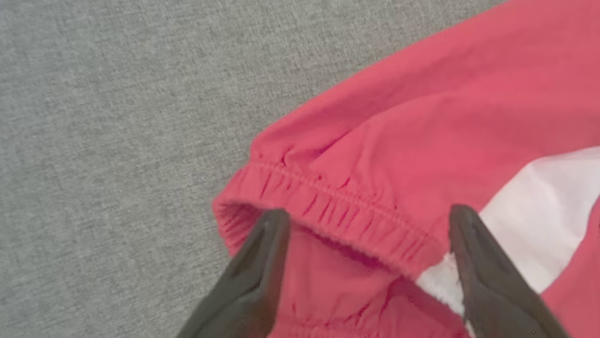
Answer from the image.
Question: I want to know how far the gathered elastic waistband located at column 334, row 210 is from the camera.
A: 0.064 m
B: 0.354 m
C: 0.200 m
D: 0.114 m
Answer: D: 0.114 m

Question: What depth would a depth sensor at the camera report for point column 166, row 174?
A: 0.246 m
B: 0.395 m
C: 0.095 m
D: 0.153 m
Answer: D: 0.153 m

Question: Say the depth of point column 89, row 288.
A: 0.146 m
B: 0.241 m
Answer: A: 0.146 m

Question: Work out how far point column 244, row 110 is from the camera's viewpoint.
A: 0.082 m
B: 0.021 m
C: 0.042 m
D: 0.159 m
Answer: D: 0.159 m

